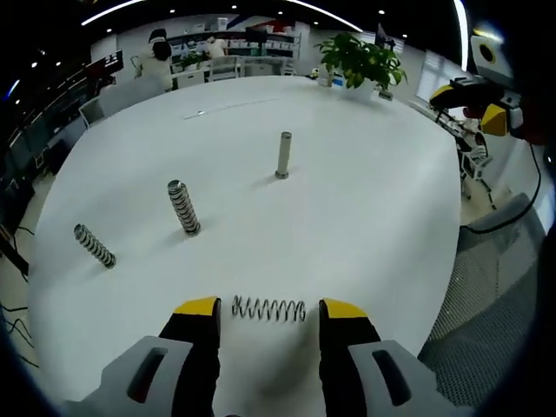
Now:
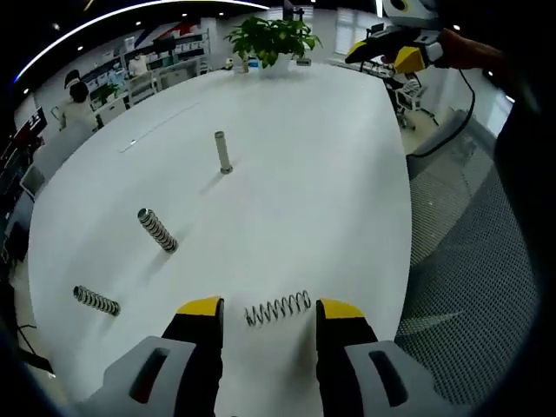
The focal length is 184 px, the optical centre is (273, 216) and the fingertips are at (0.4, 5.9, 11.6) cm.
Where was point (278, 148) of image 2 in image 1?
[340, 171]
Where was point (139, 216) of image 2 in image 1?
[169, 186]
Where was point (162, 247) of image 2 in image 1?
[183, 226]
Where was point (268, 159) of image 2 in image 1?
[327, 179]
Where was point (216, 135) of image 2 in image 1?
[283, 135]
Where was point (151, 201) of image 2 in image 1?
[190, 176]
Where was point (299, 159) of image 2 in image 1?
[357, 190]
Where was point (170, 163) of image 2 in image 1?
[227, 147]
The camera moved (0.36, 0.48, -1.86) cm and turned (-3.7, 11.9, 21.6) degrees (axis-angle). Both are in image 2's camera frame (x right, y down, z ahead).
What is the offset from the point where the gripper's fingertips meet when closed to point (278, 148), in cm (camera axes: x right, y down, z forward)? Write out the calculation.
In image 1: (340, 171)
Lens distortion: small
With the camera's turn undone = (340, 171) rotated by (3.7, -11.9, -21.6) degrees = (278, 146)
Disparity in y = 146 - 148 = -2 px, too small to triangulate
Depth by eye ~ 26.8 cm
Right of the camera ~ 0.8 cm
Down from the camera ~ -10.4 cm
Offset = (right, down, depth) - fingertips = (0.8, -10.4, 26.8) - (0.4, 5.9, 11.6) = (0.4, -16.3, 15.2) cm
Between the fingers? no
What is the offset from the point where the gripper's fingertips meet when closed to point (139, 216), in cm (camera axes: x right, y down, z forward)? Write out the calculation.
In image 1: (169, 186)
Lens distortion: too large to triangulate
Depth by eye ~ 12.3 cm
Right of the camera ~ -11.1 cm
Down from the camera ~ 0.0 cm
Offset = (right, down, depth) - fingertips = (-11.1, 0.0, 12.3) - (0.4, 5.9, 11.6) = (-11.5, -5.9, 0.7) cm
Between the fingers? no
